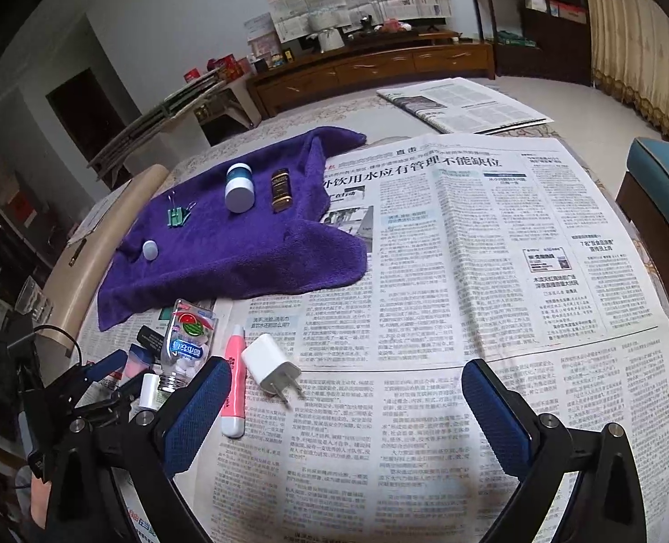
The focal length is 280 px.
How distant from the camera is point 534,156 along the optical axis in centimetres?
23.5

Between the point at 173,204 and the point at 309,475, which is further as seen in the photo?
the point at 173,204

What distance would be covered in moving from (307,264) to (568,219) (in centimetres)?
23.1

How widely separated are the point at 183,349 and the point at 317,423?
118mm

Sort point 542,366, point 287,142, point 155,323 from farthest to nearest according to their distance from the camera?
point 287,142
point 155,323
point 542,366

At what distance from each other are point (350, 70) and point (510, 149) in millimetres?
1872

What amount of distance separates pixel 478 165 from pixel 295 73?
198.9cm

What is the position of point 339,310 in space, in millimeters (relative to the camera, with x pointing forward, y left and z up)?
(199, -4, -28)

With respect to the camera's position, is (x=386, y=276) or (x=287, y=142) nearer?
(x=386, y=276)

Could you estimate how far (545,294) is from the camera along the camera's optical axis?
0.493 feet

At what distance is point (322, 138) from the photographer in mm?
317

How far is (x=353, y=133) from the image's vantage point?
328mm

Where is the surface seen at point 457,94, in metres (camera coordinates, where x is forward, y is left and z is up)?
(0.379, -0.211, 0.314)

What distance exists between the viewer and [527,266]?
0.550 feet

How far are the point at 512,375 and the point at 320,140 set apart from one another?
309mm

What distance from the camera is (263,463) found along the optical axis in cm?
14.6

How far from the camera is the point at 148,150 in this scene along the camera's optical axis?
1.242 m

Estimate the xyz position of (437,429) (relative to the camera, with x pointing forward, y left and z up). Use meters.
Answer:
(0.130, -0.057, -0.089)

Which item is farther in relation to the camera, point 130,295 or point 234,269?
point 130,295

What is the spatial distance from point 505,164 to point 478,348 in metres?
0.209

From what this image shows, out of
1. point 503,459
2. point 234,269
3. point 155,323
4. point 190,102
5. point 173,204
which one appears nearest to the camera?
point 503,459

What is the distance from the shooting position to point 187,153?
1416 millimetres

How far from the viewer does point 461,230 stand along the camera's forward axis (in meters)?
0.205
